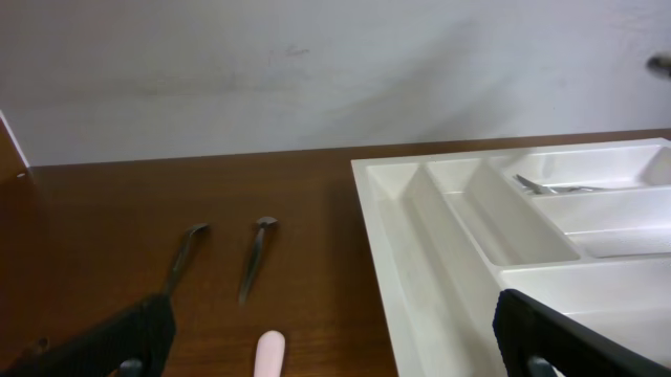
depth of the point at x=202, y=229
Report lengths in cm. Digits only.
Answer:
43.2
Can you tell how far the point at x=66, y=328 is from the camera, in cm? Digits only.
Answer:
31.0
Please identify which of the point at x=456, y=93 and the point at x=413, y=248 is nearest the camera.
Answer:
point at x=413, y=248
